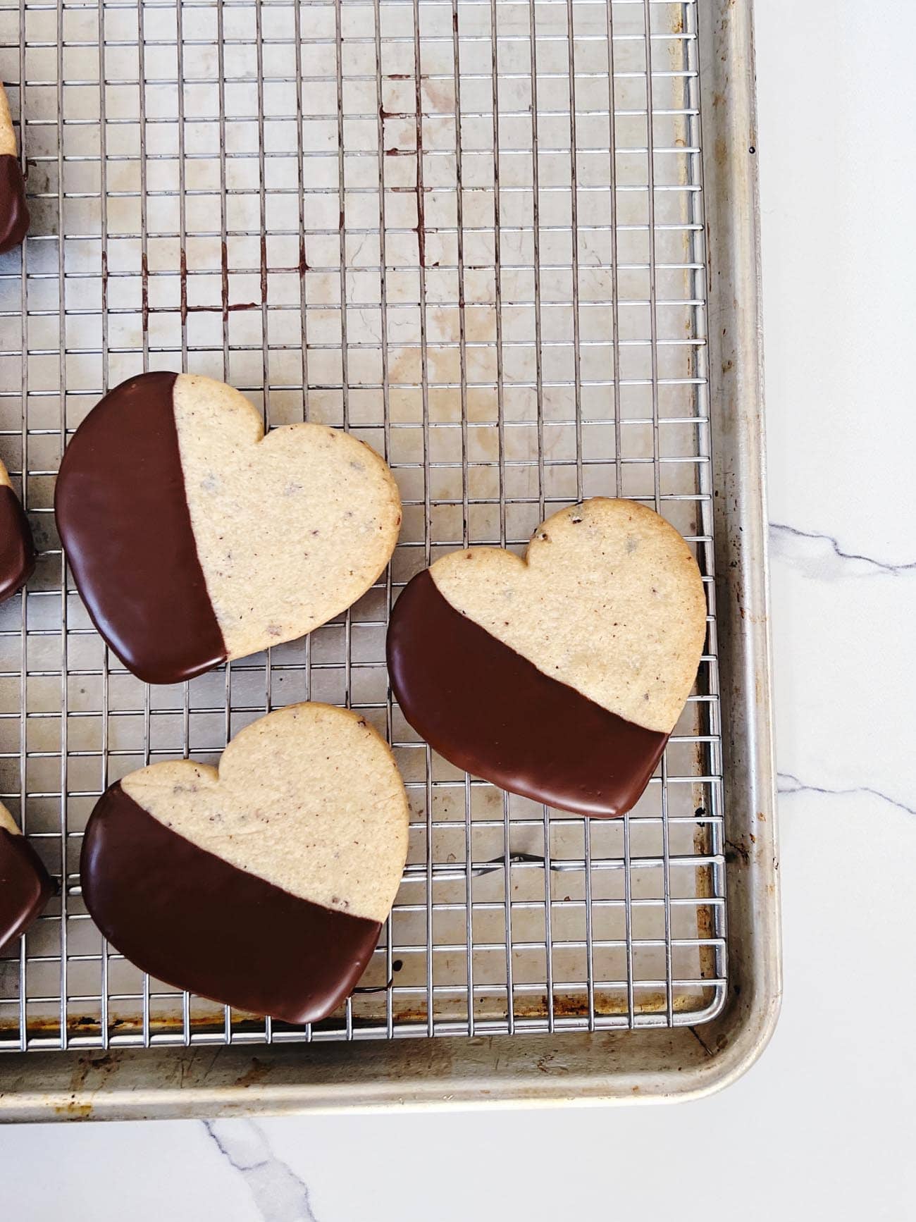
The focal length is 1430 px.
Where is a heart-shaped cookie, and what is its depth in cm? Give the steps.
Position in the image: (215, 524)
Opposite edges: (56, 512), (396, 539)
Size in pixels = √((396 - 56)² + (539 - 512)²) = 341 px
Real size ≈ 7.6 cm
Depth = focal length × real size / size in pixels = 1430 × 7.6 / 341 = 31.9 cm
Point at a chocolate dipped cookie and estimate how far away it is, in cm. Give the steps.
Position in the image: (254, 863)
Opposite edges: (105, 936), (403, 790)
Size in pixels = √((403 - 105)² + (936 - 790)²) = 332 px
Real size ≈ 7.4 cm
Depth = focal length × real size / size in pixels = 1430 × 7.4 / 332 = 31.9 cm
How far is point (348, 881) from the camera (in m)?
0.317
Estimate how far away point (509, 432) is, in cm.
34.2
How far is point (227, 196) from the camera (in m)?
0.338
